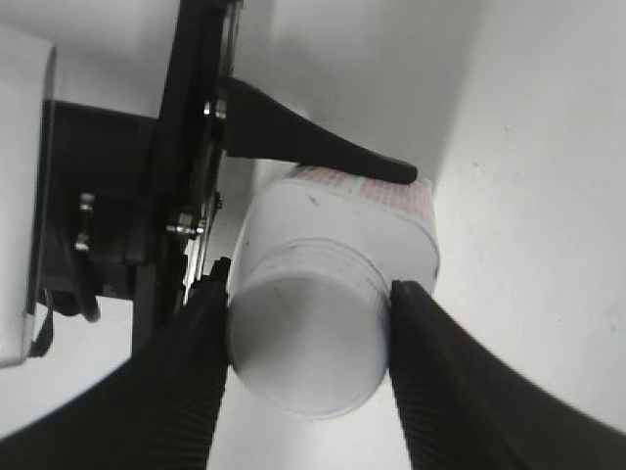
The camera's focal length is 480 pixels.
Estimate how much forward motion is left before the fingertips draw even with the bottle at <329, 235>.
About 0.8 inches.
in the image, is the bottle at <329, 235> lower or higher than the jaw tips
Higher.
